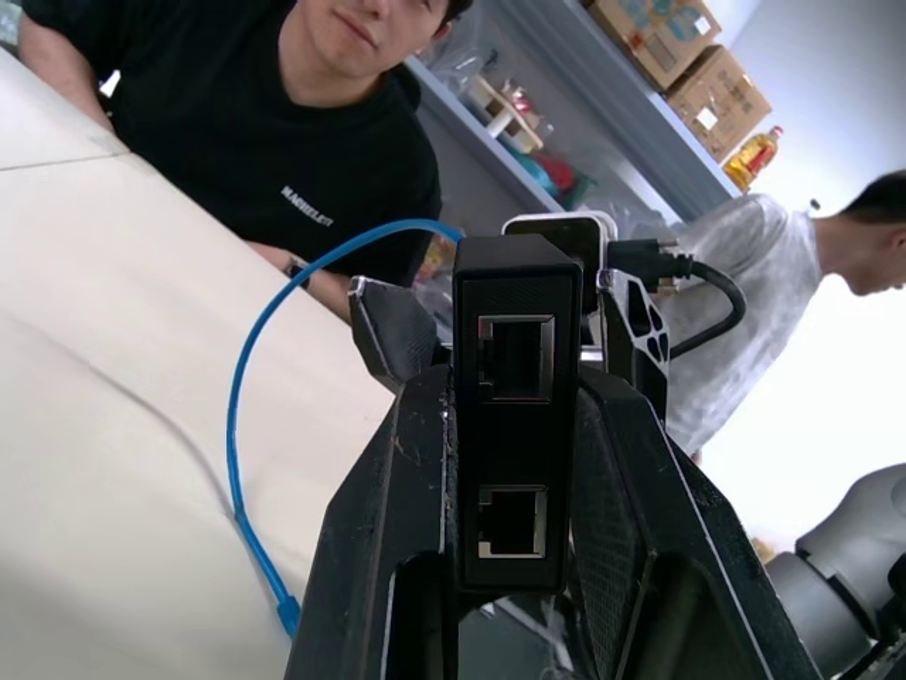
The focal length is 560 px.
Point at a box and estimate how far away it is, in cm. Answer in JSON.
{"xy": [517, 425], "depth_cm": 9.2}
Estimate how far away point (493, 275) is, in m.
0.088
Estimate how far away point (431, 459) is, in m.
0.067
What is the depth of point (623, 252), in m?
0.176
